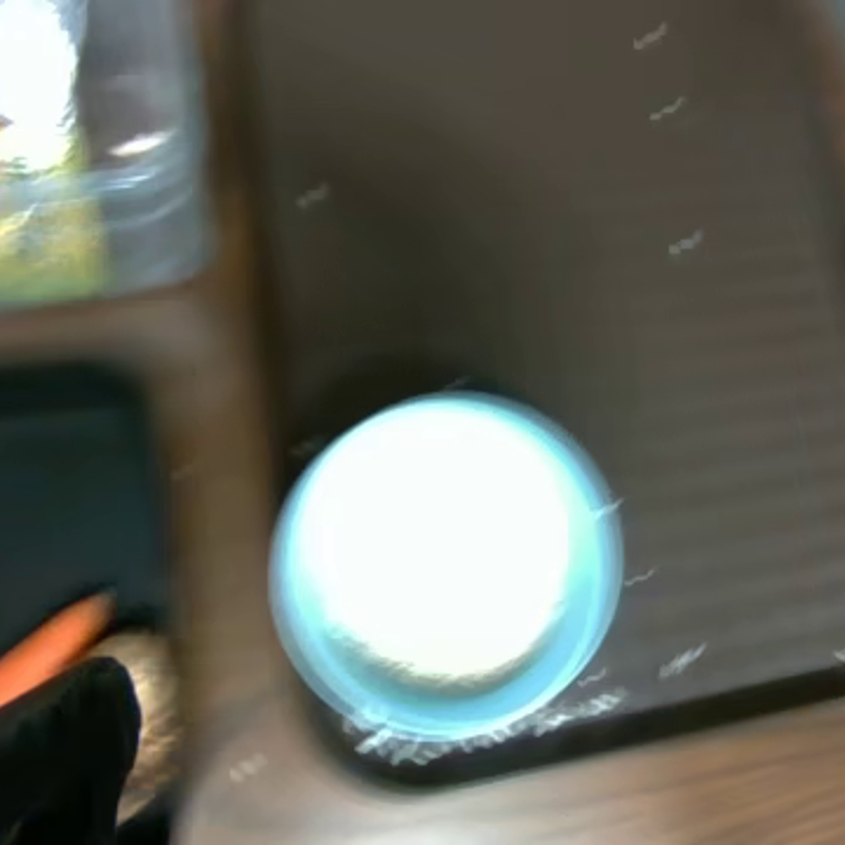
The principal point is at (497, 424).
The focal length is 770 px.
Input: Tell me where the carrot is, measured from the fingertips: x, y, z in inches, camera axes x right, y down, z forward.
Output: (-6.2, 1.8, 6.9)
